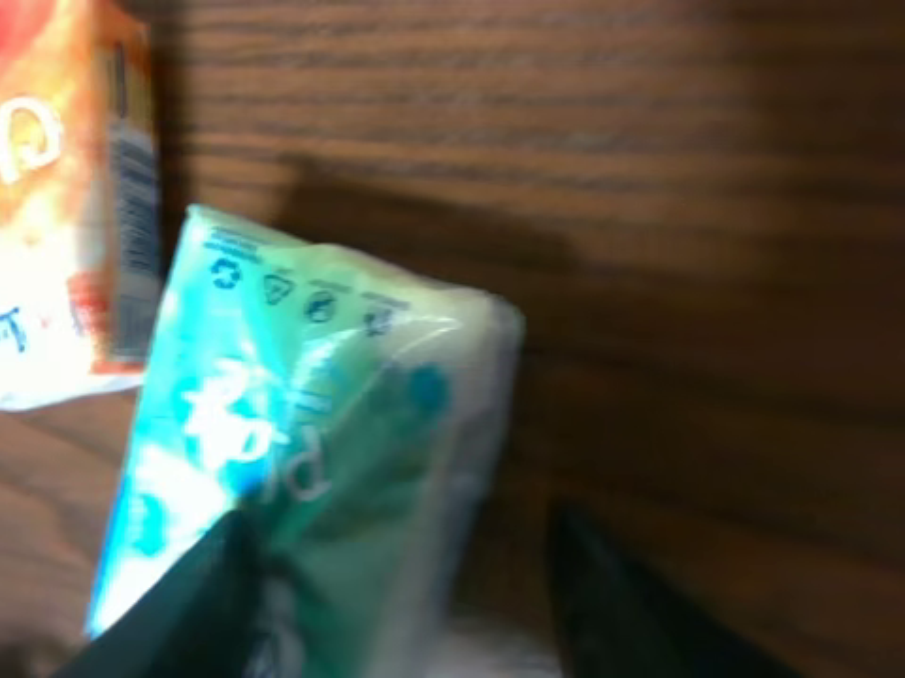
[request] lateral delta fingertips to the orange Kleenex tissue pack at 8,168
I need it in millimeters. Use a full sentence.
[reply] The side offset from the fingertips to the orange Kleenex tissue pack at 8,168 works out to 64 millimeters to the left.
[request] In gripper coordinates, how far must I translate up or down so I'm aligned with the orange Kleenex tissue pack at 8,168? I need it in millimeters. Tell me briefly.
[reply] It's 54 millimeters up.
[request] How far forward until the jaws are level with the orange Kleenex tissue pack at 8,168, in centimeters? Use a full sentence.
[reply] Moving straight along its axis, the tool tip reaches the level of the orange Kleenex tissue pack at 8,168 after 3.3 centimeters.
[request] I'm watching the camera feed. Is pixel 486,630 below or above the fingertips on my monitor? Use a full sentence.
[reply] In the image, pixel 486,630 is below the fingertips.
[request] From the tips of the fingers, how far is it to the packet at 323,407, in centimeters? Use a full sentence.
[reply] The gap from the gripper tips to the packet at 323,407 is around 3.3 centimeters.
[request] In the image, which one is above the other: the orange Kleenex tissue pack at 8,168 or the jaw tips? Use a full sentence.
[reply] In the image, the orange Kleenex tissue pack at 8,168 is above the jaw tips.
